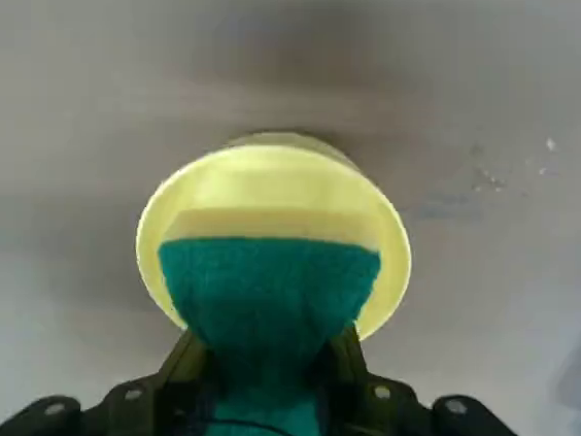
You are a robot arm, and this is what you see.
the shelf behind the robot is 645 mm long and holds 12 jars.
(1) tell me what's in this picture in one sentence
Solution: a black gripper is holding a green and yellow sponge over a yellow cup or bowl on a greyish surface.
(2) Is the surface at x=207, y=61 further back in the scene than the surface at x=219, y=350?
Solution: Yes
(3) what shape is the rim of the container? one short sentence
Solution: the rim is round.
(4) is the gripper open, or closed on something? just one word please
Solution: closed
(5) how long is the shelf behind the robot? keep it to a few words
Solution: 645 mm long
